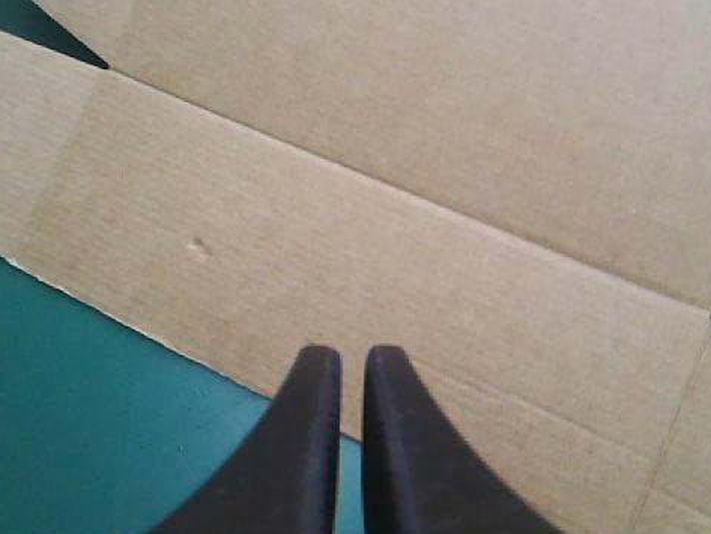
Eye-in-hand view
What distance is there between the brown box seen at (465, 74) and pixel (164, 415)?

Approximately 19.3 centimeters.

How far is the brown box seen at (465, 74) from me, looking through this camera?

Approximately 32.1 centimeters.

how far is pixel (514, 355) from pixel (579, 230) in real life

Approximately 5.9 centimeters.

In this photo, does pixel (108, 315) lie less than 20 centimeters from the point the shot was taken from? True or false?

False.

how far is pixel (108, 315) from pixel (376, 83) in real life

Approximately 15.5 centimeters.

